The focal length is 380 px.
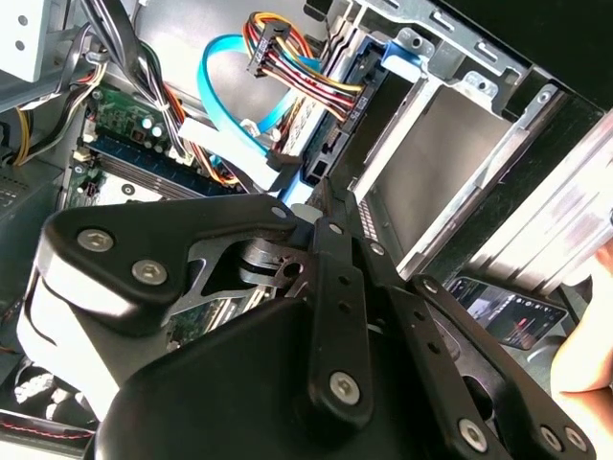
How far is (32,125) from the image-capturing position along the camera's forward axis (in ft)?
0.972

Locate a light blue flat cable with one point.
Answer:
(213,103)

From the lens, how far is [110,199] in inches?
13.87

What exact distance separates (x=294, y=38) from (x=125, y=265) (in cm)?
16.3

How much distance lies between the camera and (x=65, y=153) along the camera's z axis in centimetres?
33.8

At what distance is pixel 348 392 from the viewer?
6.3 cm

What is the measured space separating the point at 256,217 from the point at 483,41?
4.53 inches

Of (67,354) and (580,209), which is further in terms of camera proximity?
(580,209)

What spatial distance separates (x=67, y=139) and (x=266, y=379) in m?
0.347

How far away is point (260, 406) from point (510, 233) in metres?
0.404

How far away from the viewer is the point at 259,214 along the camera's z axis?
0.111 meters

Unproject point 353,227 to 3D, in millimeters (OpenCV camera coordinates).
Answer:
(18, 0, 139)

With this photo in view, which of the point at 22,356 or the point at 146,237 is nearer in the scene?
the point at 146,237

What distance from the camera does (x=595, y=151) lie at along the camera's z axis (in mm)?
352

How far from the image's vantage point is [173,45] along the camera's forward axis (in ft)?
0.987

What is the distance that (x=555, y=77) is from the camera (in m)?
0.149

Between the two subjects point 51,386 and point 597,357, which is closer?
point 51,386

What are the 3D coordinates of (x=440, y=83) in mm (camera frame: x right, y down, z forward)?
(60, -64, 168)
